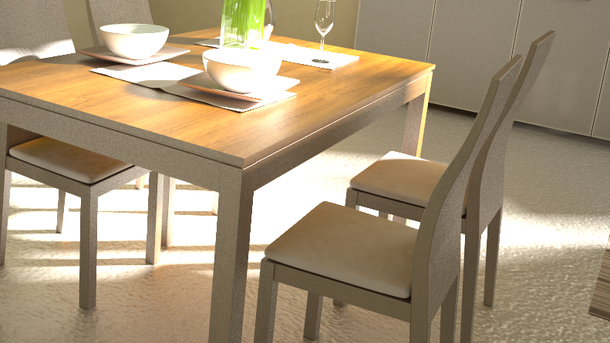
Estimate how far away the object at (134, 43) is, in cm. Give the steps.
Edges: (100, 33), (168, 33)
Actual size: about 23.2 cm
Size in pixels = 168 - 100 = 68 px
Focal length: about 680 px
Distance from the camera = focal length * actual size / size in pixels = 680 * 23.2 / 68 = 232.0 cm
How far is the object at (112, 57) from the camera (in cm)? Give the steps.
Edges: (78, 52), (188, 52)
Actual size: about 37.8 cm
Size in pixels = 188 - 78 = 110 px
Distance from the camera = focal length * actual size / size in pixels = 680 * 37.8 / 110 = 233.7 cm
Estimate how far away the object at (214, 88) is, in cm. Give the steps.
Edges: (177, 82), (287, 89)
Actual size: about 32.8 cm
Size in pixels = sqrt((287 - 177)^2 + (89 - 82)^2) = 110 px
Distance from the camera = focal length * actual size / size in pixels = 680 * 32.8 / 110 = 202.8 cm
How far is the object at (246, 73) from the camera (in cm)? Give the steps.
Edges: (202, 60), (280, 64)
Actual size: about 23.2 cm
Size in pixels = sqrt((280 - 202)^2 + (64 - 60)^2) = 78 px
Distance from the camera = focal length * actual size / size in pixels = 680 * 23.2 / 78 = 202.3 cm
